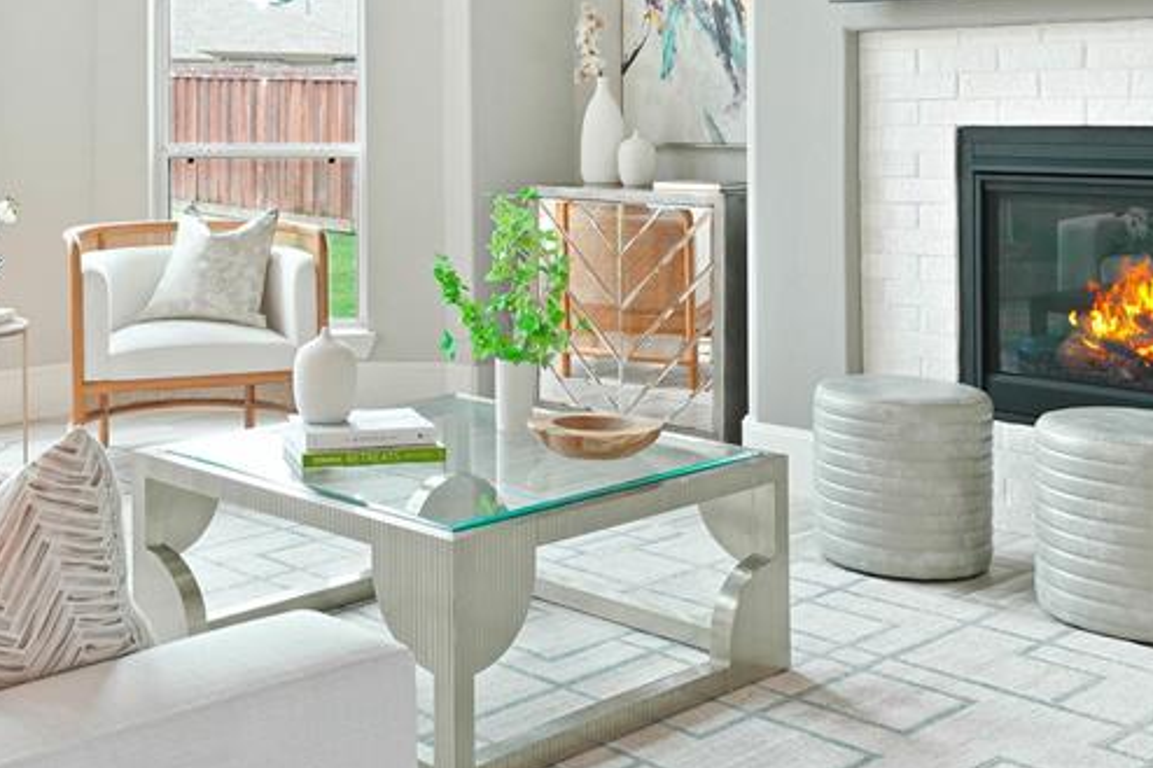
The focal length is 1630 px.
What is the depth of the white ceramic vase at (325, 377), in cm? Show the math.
Edges: (326, 329), (326, 426)
Physical size ≈ 21.0 cm
Apparent size = 426 - 329 = 97 px
Depth = focal length × physical size / apparent size = 1630 × 21.0 / 97 = 352.9 cm
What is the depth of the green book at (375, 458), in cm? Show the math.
Edges: (290, 461), (443, 454)
Physical size ≈ 31.2 cm
Apparent size = √((443 - 290)² + (461 - 454)²) = 153 px
Depth = focal length × physical size / apparent size = 1630 × 31.2 / 153 = 332.4 cm
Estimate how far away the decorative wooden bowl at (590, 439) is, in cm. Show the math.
Edges: (534, 430), (663, 430)
Physical size ≈ 26.6 cm
Apparent size = 663 - 534 = 129 px
Depth = focal length × physical size / apparent size = 1630 × 26.6 / 129 = 336.1 cm
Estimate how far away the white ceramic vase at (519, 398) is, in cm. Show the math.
Edges: (515, 362), (515, 436)
Physical size ≈ 16.2 cm
Apparent size = 436 - 362 = 74 px
Depth = focal length × physical size / apparent size = 1630 × 16.2 / 74 = 356.8 cm
